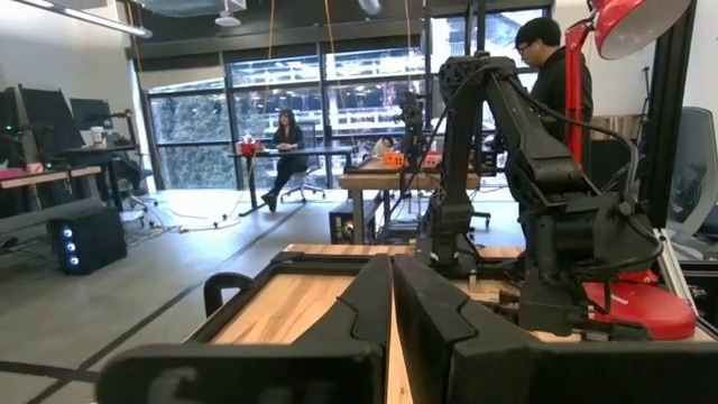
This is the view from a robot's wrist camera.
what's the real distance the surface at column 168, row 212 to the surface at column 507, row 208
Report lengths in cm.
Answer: 425.3 cm
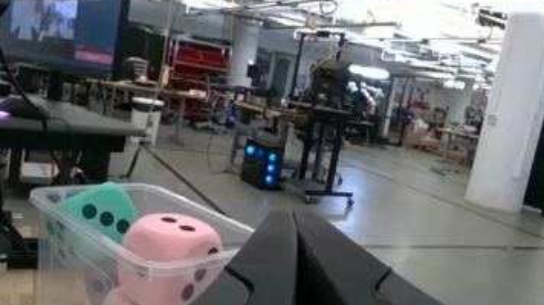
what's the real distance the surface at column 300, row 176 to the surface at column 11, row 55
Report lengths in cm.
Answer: 417.8 cm
